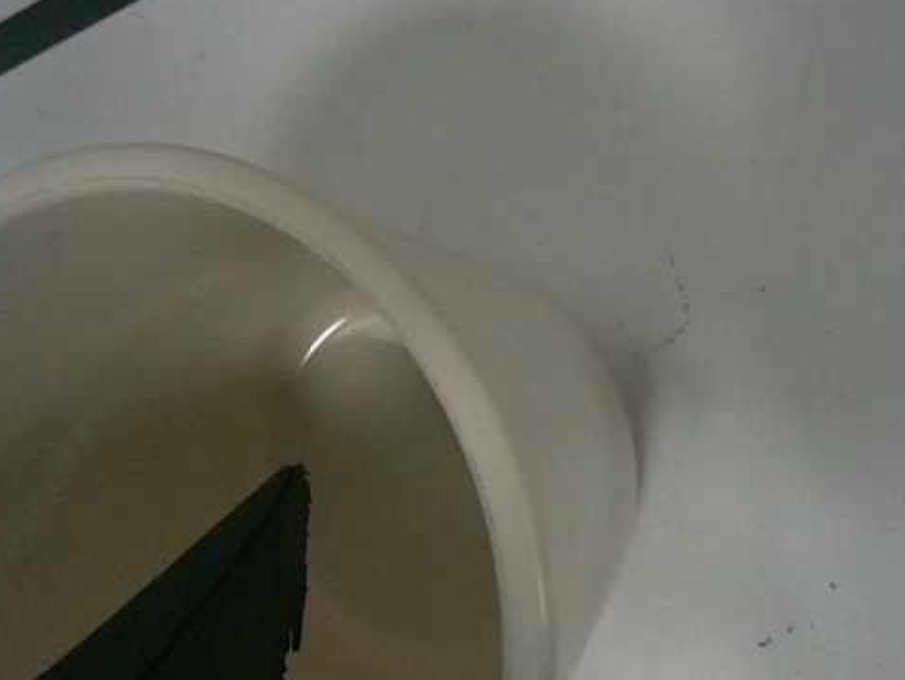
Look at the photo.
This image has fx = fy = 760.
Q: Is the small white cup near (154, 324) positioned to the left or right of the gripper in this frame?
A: Going by the photo, left.
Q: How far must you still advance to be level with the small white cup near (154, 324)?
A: That'd be 0.031 meters.
